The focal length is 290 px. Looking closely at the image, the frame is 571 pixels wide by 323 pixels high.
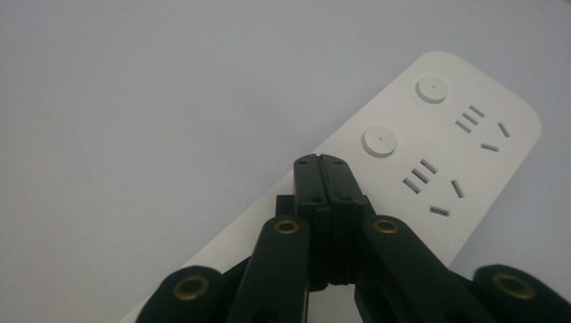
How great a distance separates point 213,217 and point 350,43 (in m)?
0.14

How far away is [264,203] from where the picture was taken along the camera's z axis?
0.09 meters

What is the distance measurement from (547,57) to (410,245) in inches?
9.14

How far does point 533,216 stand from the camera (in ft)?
0.50

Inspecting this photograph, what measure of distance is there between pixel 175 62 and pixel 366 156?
13.0 centimetres

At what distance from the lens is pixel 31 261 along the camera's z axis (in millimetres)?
126

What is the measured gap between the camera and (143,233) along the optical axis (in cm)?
13.4

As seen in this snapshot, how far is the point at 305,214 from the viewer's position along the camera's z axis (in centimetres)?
7.5

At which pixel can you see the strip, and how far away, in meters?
(432, 154), 0.128 meters

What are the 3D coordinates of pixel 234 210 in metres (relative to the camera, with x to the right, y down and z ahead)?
(-0.024, 0.024, 0.142)

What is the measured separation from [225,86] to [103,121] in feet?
0.23

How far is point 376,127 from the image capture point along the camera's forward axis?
129 mm

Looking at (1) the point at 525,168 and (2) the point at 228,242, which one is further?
(1) the point at 525,168

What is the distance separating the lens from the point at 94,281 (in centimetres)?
12.4

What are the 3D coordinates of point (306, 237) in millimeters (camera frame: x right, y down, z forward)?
(5, 18, 67)

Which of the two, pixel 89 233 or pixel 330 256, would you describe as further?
pixel 89 233

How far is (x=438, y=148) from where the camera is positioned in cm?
13.0
